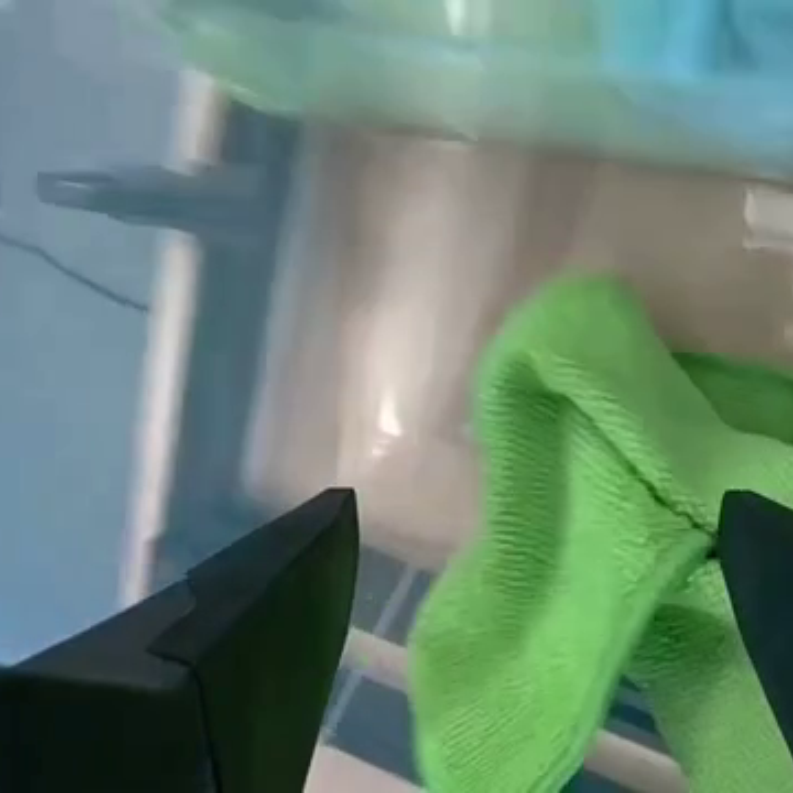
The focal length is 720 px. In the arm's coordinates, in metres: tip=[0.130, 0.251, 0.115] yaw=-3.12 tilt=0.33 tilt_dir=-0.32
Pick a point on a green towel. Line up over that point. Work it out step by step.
Green towel: at (626, 430)
Where the gripper would land: (597, 444)
Error right in the picture ≈ 0.007 m
Error up in the picture ≈ 0.004 m
Picture right, in the arm's axes = (cos(yaw), sin(yaw)) = (cos(-3.12), sin(-3.12)) = (-1.000, -0.022)
Picture up, in the arm's axes = (-sin(yaw), cos(yaw)) = (0.022, -1.000)
Move = error right * picture right + error up * picture up = 0.007 * (-1.000, -0.022) + 0.004 * (0.022, -1.000) = (-0.007, -0.004) m
Target = tip + move = (0.130, 0.251) + (-0.007, -0.004) = (0.123, 0.247) m
Distance to move = sqrt((-0.007)^2 + (-0.004)^2) = 0.008 m
Lined up before moving (within 0.02 m)? 0.008 < 0.02, so yes
